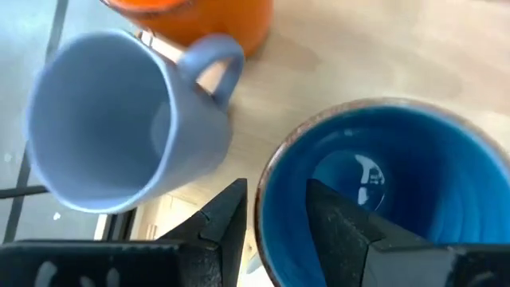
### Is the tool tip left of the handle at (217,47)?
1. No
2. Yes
1.

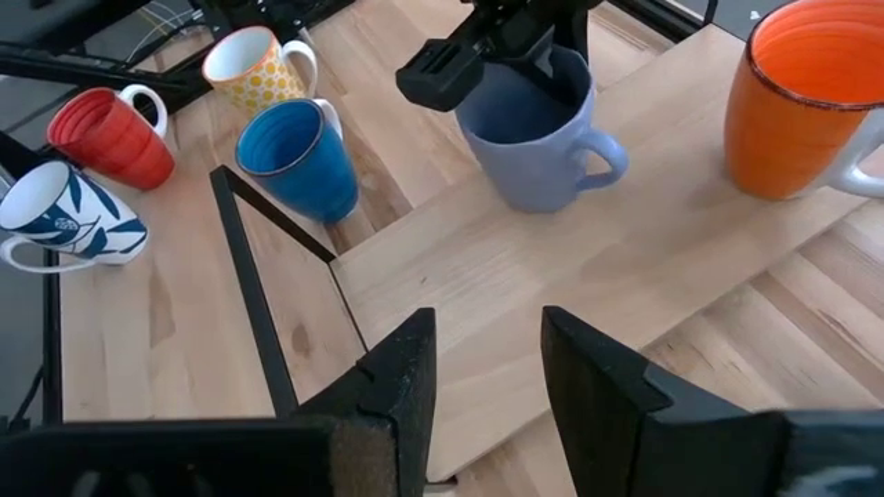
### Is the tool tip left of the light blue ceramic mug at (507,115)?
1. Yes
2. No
1.

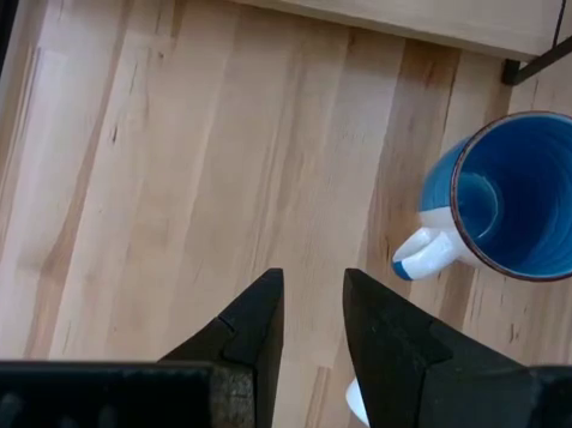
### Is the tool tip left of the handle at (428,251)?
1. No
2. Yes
2.

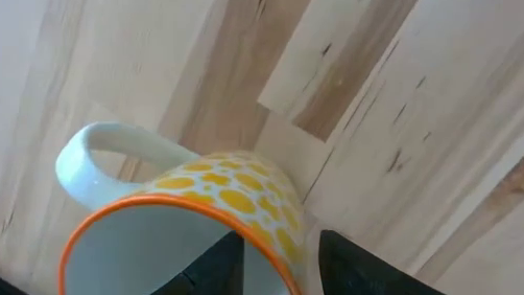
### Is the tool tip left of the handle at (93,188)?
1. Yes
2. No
2.

